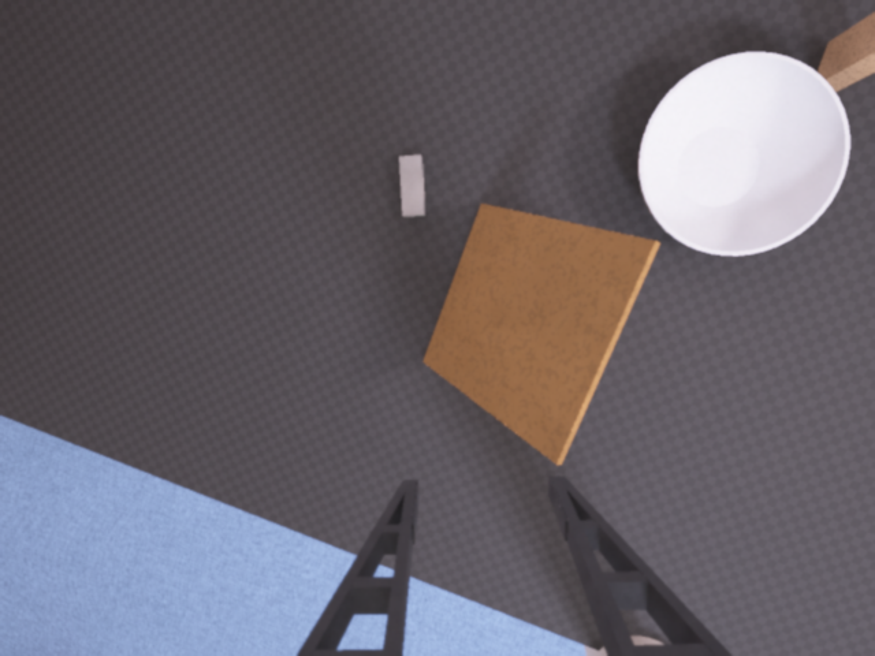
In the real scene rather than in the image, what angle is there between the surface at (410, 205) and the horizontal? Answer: 0°
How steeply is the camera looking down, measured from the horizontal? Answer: 79°
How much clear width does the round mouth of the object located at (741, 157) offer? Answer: 6 inches
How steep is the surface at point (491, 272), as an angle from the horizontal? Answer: 47°
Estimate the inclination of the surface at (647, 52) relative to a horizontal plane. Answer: 0°
